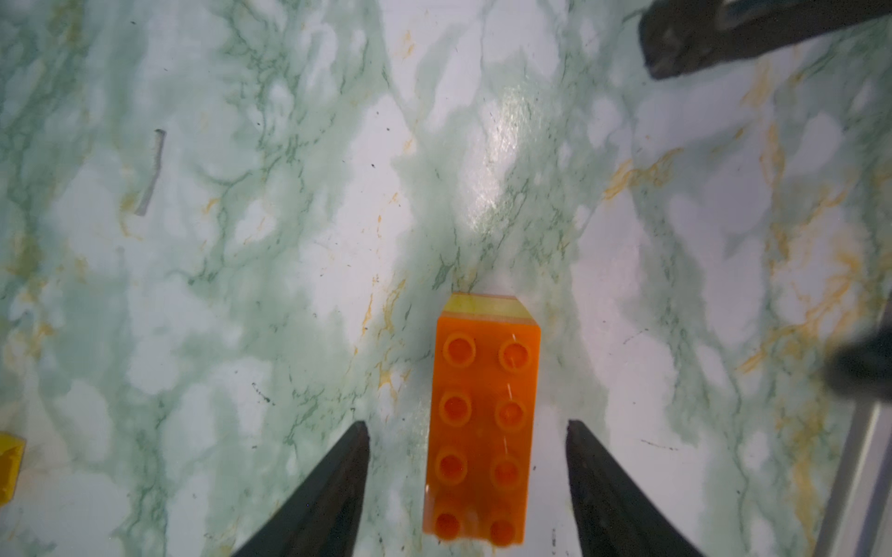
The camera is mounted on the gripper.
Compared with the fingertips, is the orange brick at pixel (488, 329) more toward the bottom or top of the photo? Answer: top
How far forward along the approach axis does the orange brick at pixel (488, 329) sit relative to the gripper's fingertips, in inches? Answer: 0.4
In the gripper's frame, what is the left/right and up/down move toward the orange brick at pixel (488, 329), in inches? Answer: 0.3 to the right / 1.2 up
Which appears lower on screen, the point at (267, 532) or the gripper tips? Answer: the point at (267, 532)
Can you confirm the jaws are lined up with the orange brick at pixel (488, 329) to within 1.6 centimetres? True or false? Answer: false
